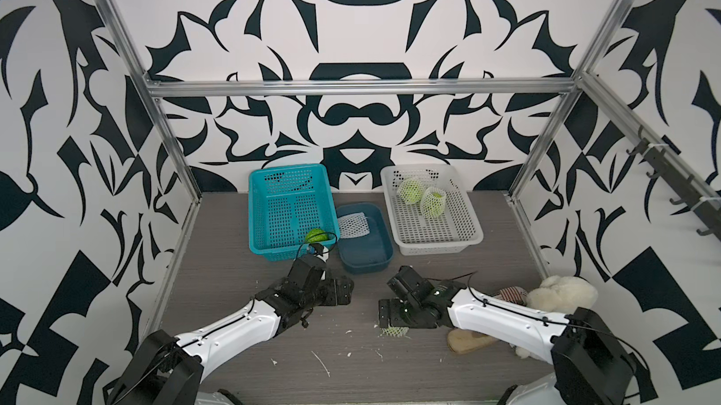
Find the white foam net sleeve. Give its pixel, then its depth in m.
(410, 189), 1.137 m
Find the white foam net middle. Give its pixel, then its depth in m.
(432, 202), 1.102 m
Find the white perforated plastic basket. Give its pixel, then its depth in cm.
(431, 210), 111.6 cm
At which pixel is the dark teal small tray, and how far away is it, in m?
(366, 240), 1.106 m
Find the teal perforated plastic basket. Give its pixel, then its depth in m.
(286, 202), 1.195 m
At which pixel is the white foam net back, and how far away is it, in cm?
(355, 224), 108.4 cm
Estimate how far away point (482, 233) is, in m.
0.990
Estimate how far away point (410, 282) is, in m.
0.686
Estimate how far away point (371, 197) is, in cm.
128.2
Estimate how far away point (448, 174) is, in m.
1.181
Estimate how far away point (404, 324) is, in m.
0.779
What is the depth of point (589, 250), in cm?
91.2
